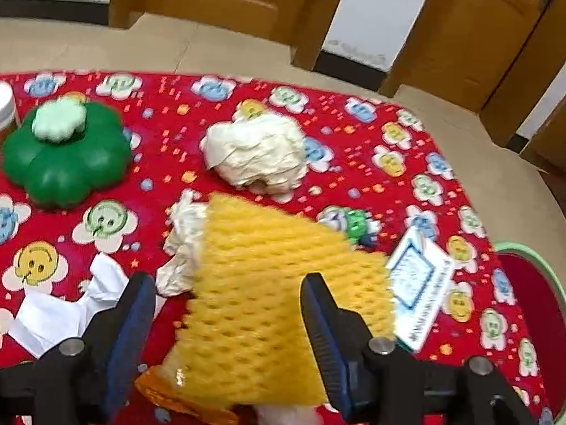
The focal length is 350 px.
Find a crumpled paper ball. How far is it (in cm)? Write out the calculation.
Location: (256, 151)
Edge pixels: (211, 126), (305, 173)
Apparent size = sqrt((305 - 211)**2 + (173 - 126)**2) = 105 px
True size ~ 7.1 cm
Distance = focal length * true size / apparent size = 350 * 7.1 / 105 = 23.7 cm
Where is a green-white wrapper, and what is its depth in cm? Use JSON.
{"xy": [352, 221], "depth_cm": 22.9}
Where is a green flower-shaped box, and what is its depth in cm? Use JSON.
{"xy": [67, 156], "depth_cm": 20.4}
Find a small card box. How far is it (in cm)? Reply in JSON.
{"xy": [420, 286], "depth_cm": 19.9}
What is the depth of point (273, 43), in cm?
162.4
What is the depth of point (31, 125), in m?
0.211
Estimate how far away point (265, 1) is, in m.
1.483
